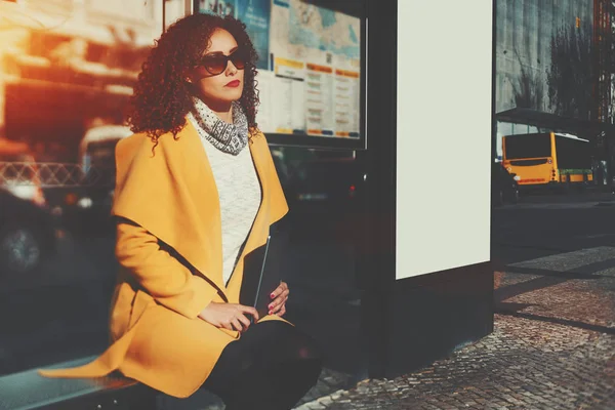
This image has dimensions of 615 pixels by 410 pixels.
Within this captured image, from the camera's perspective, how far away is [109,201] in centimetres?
322

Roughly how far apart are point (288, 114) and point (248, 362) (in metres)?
1.73

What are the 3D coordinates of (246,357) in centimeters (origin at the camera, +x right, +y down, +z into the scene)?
(-21, 52, 240)

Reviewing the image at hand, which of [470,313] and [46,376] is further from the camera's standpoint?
[470,313]

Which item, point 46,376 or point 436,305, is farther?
point 436,305

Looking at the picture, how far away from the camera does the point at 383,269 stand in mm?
4539

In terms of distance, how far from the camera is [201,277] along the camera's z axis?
8.36ft

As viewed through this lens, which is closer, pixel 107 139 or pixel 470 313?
pixel 107 139

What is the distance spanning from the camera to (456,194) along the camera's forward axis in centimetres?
521

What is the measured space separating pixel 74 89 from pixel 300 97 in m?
1.22

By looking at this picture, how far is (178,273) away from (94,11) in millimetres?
1311

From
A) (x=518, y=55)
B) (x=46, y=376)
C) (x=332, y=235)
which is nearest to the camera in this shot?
(x=46, y=376)

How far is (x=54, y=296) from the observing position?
581 cm

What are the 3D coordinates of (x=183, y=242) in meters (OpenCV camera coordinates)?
(-0.44, 0.13, 2.53)

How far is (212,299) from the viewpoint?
8.41 ft

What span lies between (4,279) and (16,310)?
0.96 ft

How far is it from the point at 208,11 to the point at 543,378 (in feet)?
9.98

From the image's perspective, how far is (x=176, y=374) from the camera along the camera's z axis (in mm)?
2428

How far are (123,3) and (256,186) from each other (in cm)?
106

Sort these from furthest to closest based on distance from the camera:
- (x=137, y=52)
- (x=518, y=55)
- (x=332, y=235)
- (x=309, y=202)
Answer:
(x=518, y=55)
(x=332, y=235)
(x=309, y=202)
(x=137, y=52)

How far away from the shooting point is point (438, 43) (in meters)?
4.95

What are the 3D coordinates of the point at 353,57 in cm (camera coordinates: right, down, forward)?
(28, -89, 432)

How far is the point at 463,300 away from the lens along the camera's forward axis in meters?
5.27
